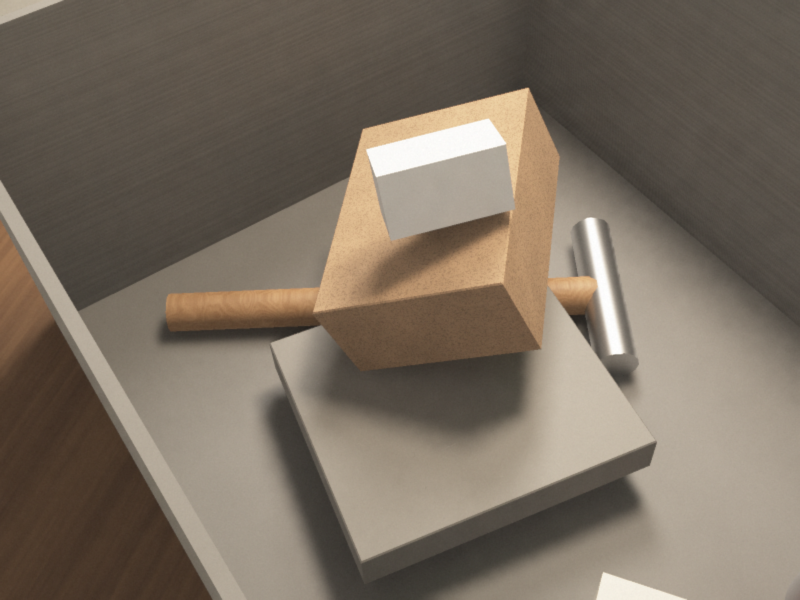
Input: If you measured from the camera, how much farther would pixel [735, 396] be than the block @ [442, 179] in cm? No need to be exact. Say it as you would aloud.
Output: twelve centimetres
Input: Tell me which of pixel [246, 332] and the box @ [448, 268] is more distant from the lens.
Output: pixel [246, 332]
Input: Would you say pixel [483, 527] lies more than 93 centimetres from where the camera is?
Output: nope
Input: what depth is pixel [566, 260] at
(Unit: cm) No need to be exact. Say it as you would aloud.
Output: sixty-five centimetres
Input: Distance of pixel [687, 340] from the lens in cm? No need to be exact. Say it as you would aloud.
Output: sixty-one centimetres
